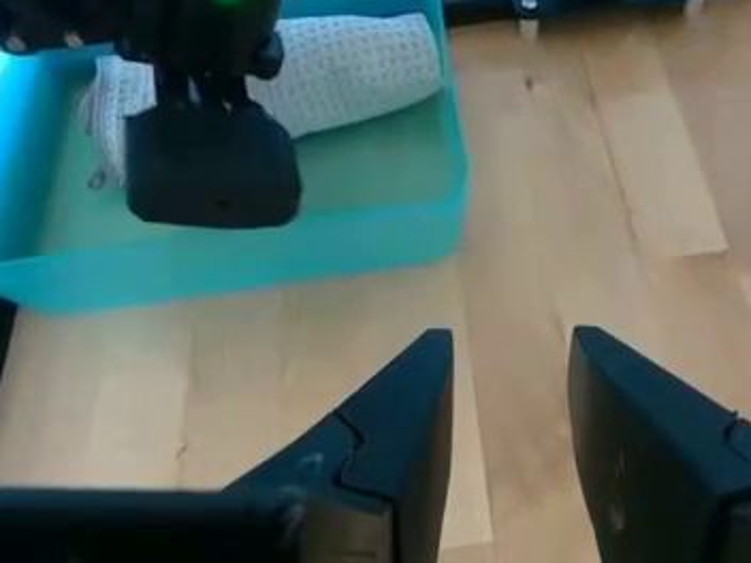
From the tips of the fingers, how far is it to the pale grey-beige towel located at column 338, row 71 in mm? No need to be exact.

290

